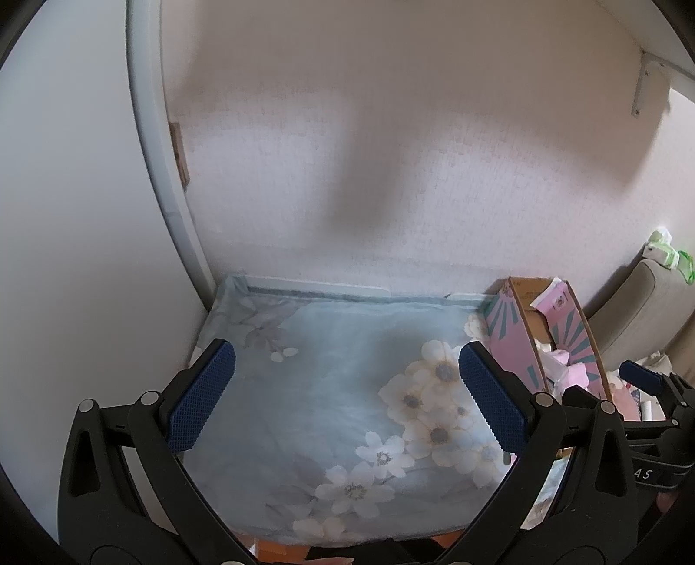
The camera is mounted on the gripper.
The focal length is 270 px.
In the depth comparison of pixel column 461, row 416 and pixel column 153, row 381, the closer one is pixel column 153, row 381.
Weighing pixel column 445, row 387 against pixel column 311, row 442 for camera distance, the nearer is pixel column 311, row 442.
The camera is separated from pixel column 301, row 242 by 15 inches.
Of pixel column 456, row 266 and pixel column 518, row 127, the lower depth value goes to pixel column 518, row 127.
